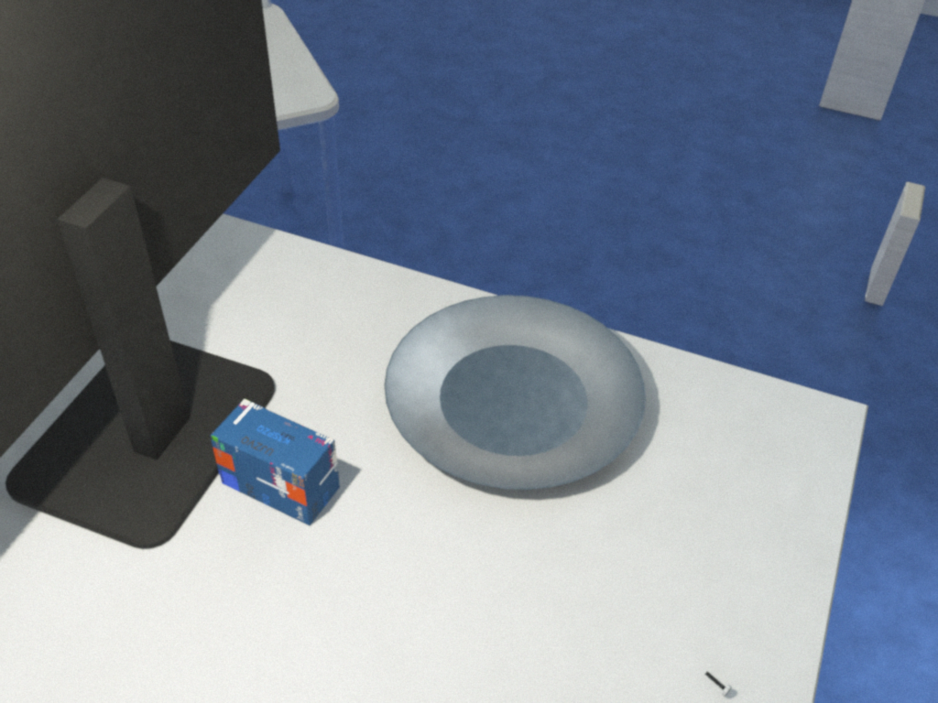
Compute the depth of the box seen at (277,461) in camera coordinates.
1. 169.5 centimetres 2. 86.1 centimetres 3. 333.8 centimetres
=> 2
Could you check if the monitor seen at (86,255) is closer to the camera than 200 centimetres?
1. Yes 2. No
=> 1
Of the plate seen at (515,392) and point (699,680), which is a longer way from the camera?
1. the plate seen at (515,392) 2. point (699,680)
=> 1
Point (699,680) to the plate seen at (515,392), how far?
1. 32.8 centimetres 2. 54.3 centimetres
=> 1
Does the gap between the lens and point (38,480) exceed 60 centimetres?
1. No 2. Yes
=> 2
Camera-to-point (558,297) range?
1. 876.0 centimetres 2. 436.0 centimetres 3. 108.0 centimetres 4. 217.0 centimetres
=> 4
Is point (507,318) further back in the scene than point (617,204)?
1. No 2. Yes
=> 1
